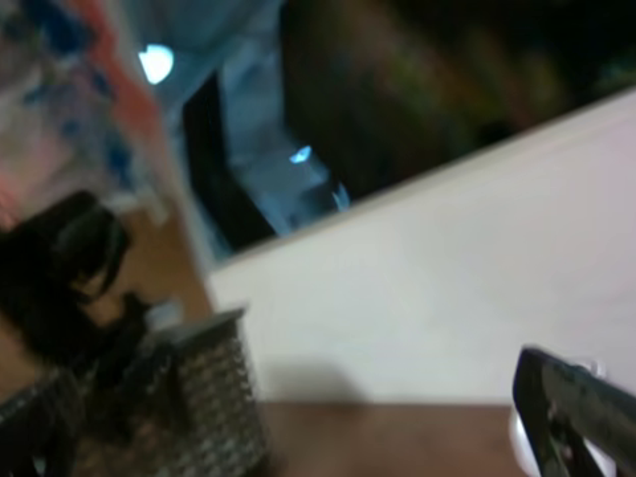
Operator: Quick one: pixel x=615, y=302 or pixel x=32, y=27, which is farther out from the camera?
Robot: pixel x=32, y=27
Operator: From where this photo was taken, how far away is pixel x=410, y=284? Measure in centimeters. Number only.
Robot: 75.0
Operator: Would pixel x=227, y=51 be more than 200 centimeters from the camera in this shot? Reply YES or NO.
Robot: NO
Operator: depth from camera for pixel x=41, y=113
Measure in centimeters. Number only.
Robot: 96.3
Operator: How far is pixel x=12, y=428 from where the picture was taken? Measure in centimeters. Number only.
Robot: 7.1
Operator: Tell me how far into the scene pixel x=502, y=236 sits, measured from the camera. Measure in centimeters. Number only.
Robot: 63.1
